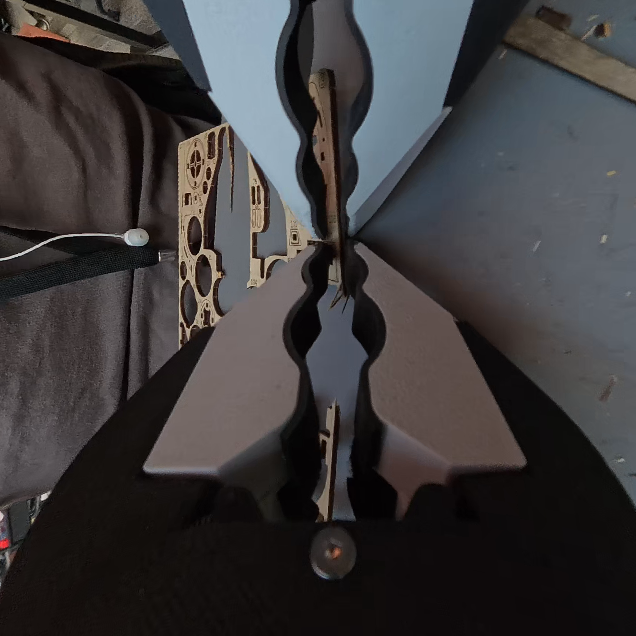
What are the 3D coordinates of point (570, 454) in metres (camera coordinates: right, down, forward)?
(0.044, 0.023, 0.066)

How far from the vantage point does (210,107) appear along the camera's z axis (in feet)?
1.722

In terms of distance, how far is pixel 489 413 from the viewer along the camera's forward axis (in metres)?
0.073

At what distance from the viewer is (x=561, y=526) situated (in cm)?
5.7

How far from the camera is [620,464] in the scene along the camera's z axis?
9.6cm

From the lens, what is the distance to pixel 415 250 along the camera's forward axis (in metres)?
0.131

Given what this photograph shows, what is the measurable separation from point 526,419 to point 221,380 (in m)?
0.060

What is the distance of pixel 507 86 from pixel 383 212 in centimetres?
5.4

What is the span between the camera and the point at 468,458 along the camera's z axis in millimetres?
66

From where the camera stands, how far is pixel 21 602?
5.5 cm

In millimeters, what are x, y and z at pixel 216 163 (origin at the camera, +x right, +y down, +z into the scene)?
(-56, -90, 215)

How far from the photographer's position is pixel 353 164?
0.361 ft

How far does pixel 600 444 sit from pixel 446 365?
2.04 inches

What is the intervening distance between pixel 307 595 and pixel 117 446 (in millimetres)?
42

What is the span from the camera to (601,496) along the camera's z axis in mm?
60

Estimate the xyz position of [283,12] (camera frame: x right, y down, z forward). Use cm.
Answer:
(-0.7, -6.6, 7.7)
